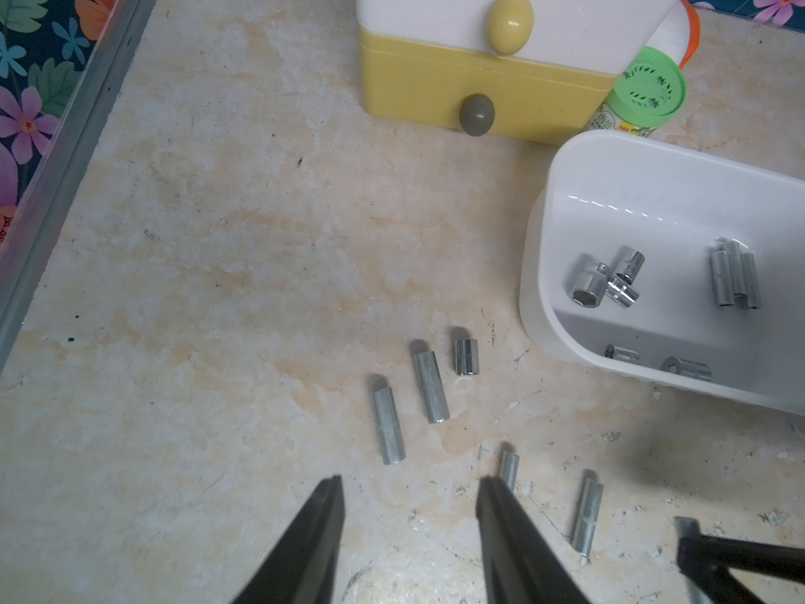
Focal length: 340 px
(1) gripper stays still: does the green-lidded jar need to go right to line up with it?
(A) Yes
(B) No
Solution: B
(2) For a robot that picked up the green-lidded jar, which way would it carry it to reach the thin socket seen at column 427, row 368, left or right in the frame?
(A) left
(B) right
Solution: A
(3) Which way, up or down in the image, would the thin socket have to slide to end up at the green-lidded jar?
(A) down
(B) up
Solution: B
